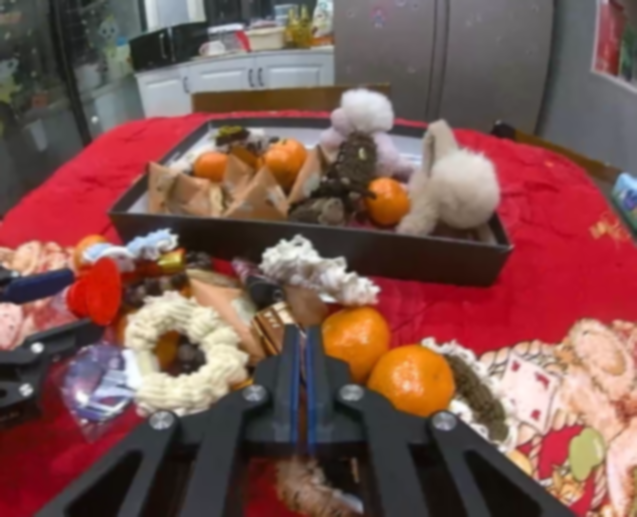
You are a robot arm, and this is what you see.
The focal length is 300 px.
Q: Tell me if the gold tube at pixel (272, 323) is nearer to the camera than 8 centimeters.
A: No.
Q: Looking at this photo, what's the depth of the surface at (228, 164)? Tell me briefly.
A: Around 24.2 centimeters.
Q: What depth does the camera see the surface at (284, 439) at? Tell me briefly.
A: I'd estimate 6.5 centimeters.
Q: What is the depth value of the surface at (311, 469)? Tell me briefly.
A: Its depth is about 11.6 centimeters.
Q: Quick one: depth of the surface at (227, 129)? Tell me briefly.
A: The camera is 29.8 centimeters from the surface at (227, 129).
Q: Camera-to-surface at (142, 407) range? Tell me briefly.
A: 9.7 centimeters from the camera.
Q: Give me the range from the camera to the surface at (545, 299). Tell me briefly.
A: Around 18.5 centimeters.
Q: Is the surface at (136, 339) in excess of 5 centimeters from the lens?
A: Yes.
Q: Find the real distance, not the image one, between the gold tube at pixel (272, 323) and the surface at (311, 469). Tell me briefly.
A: 7.5 centimeters or so.
